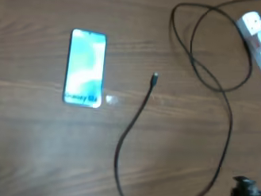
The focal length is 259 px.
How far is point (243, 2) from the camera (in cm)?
69.7
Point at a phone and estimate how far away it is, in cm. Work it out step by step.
Position in the image: (86, 67)
Opposite edges: (81, 105), (90, 31)
Size in the image = sqrt((90 - 81)^2 + (105 - 31)^2) = 75 px
True size ≈ 15.9 cm
Distance from the camera = focal length * true size / size in the image = 259 * 15.9 / 75 = 54.9 cm
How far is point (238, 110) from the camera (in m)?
0.627
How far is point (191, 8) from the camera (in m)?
0.641
